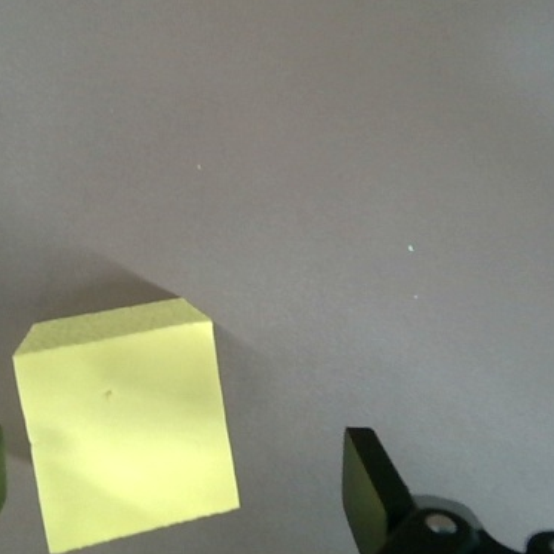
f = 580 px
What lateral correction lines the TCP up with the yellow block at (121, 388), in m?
Left by 0.016 meters
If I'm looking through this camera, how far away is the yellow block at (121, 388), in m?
0.172 meters
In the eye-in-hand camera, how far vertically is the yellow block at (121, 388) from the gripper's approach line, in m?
Up by 0.018 meters
